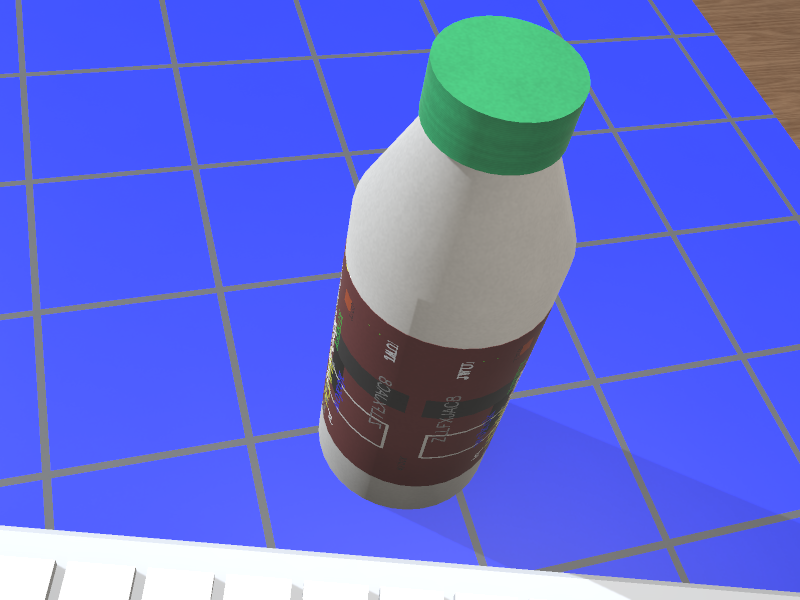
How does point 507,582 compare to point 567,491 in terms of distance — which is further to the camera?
point 567,491

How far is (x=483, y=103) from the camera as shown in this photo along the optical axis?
16.2 centimetres

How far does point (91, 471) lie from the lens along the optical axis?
0.838ft

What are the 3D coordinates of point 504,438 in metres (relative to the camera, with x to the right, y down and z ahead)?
(0.032, 0.042, 0.281)

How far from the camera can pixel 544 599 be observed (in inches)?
9.35

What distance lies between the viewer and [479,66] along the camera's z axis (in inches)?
6.61

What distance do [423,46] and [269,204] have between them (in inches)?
4.47

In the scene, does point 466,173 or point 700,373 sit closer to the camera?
point 466,173

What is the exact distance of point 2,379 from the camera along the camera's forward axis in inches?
10.57

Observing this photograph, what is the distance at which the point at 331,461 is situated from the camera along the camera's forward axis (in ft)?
0.863

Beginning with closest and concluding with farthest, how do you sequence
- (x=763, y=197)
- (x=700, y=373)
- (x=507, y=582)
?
(x=507, y=582) → (x=700, y=373) → (x=763, y=197)

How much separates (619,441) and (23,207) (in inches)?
8.19

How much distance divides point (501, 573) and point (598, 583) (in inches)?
1.02

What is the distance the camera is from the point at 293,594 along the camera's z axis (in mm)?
229

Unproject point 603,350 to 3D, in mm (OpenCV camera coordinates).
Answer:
(67, 17, 307)

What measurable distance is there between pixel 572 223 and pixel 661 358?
0.415 ft

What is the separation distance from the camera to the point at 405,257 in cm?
18.6

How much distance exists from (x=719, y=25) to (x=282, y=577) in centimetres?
151.6

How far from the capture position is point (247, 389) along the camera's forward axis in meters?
0.278

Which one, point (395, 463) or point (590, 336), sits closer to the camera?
point (395, 463)

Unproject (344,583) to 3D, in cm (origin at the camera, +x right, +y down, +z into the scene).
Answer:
(-1.4, 7.0, 22.9)

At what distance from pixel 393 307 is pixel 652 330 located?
149 millimetres

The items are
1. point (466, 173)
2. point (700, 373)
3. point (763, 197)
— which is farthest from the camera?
point (763, 197)
